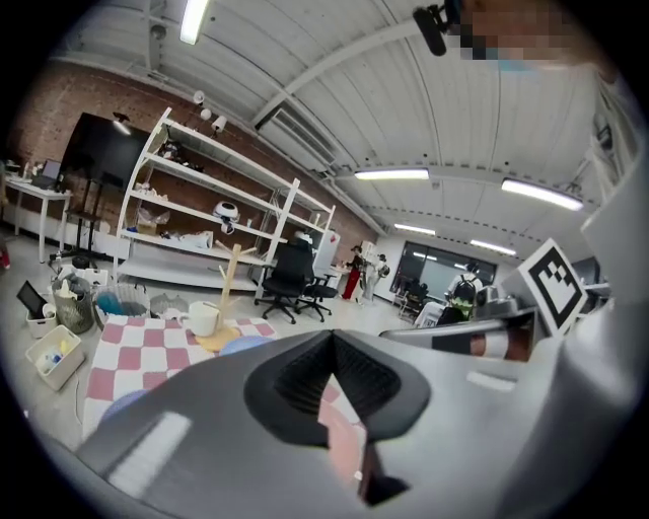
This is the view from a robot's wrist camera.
As far as I can tell, pixel column 384, row 149 is two hundred one centimetres from the camera.
The distance from the camera to pixel column 350, row 206 comes out to four hundred two centimetres.
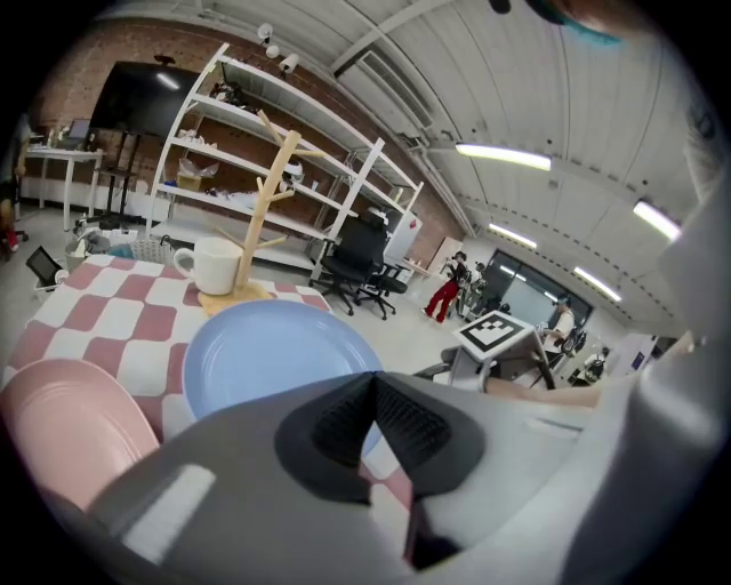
As far as I can tell, pixel column 455, row 171 is two hundred ninety centimetres from the camera.
The distance from the camera to pixel column 468, row 225 comes out to four hundred thirty-one centimetres.
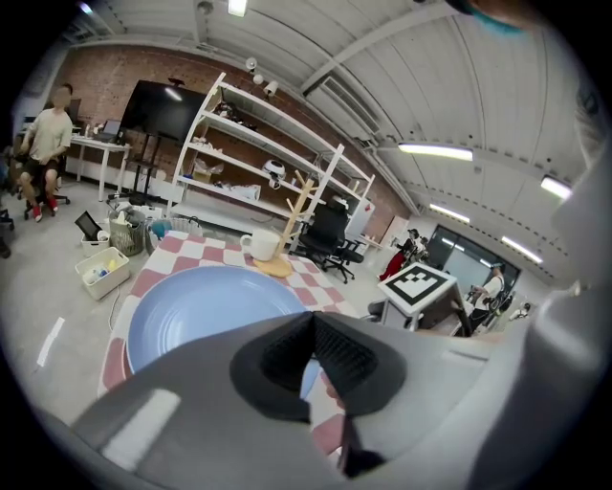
As far as I can tell, pixel column 347, row 112 is one hundred eighty-two centimetres from the camera.
The distance from the camera to pixel column 315, row 120 comes out to two hundred nineteen centimetres.
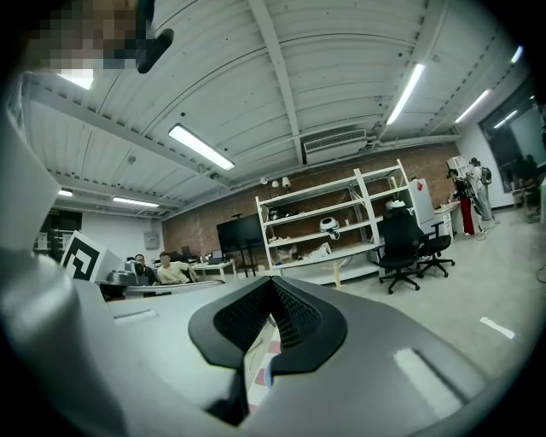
As far as I can tell, pixel column 324, row 189 is two hundred thirty-seven centimetres from the camera.
The distance from the camera to pixel column 177, row 265 comes out to two hundred ten centimetres.
